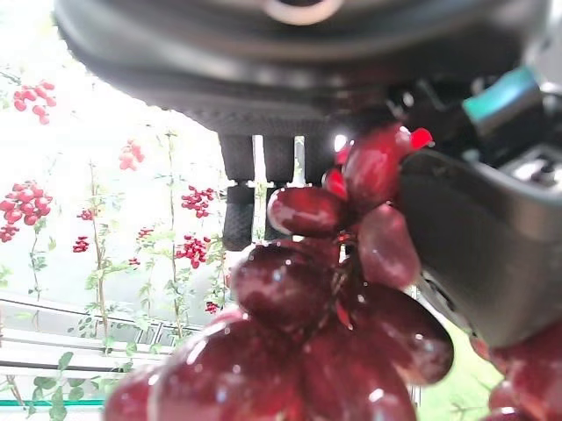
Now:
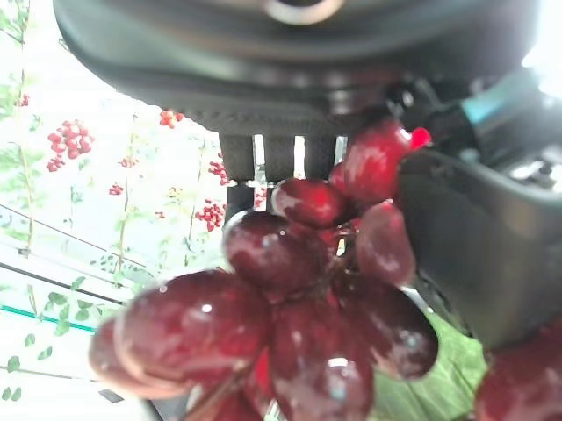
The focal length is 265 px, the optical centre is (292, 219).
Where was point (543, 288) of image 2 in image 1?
on the gripper
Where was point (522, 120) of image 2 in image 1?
moved
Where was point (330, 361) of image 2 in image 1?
moved
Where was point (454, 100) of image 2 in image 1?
on the gripper
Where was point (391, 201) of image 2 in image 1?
moved
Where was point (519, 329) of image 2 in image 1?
on the gripper
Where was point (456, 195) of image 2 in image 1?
on the gripper
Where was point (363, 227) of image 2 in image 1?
moved
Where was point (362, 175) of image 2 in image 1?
moved
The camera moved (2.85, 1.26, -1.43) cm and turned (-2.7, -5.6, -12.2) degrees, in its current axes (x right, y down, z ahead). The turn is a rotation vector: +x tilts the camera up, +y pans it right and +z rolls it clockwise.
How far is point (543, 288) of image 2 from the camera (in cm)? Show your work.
Match in image 1: it moves with the camera, so can't triangulate
Depth ≈ 5.0 cm
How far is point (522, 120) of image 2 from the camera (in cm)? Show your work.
Match in image 1: it moved, so can't triangulate
Depth ≈ 5.3 cm
